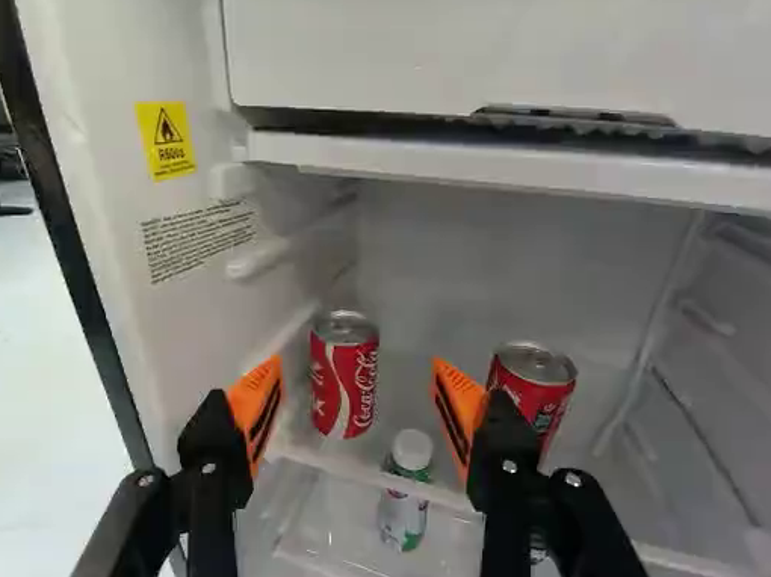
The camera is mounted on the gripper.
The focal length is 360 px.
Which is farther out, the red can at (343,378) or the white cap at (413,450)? The white cap
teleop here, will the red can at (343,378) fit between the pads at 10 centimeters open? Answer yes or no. Yes
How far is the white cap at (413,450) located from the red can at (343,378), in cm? About 12.5 centimeters
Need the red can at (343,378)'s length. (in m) About 0.112 meters
